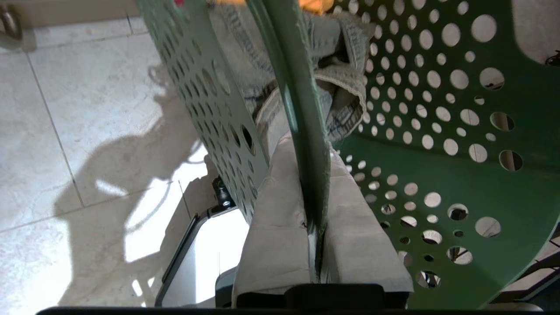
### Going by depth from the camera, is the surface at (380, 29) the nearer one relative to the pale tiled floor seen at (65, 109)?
Yep.

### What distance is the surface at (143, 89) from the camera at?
~25.5 inches.

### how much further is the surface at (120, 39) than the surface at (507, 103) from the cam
~18.1 inches.

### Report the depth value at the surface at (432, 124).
~9.5 inches.

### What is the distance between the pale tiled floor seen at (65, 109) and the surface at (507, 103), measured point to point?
~29.1 inches.

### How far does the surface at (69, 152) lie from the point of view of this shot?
~23.9 inches.

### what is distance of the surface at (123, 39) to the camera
~25.5 inches.

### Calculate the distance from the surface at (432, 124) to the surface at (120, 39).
~27.1 inches.

